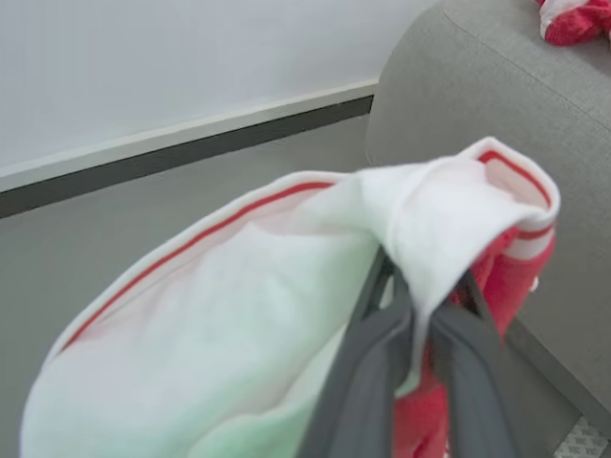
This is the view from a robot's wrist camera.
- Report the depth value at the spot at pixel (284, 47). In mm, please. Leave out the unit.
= 681
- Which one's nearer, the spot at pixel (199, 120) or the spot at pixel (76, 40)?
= spot at pixel (76, 40)
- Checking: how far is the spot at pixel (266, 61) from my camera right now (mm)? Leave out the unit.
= 683
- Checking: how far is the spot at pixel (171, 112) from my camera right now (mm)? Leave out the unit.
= 662
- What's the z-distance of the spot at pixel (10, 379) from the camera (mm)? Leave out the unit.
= 507
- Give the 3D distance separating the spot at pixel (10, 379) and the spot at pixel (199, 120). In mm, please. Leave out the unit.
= 371
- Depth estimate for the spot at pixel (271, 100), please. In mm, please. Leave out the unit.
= 737
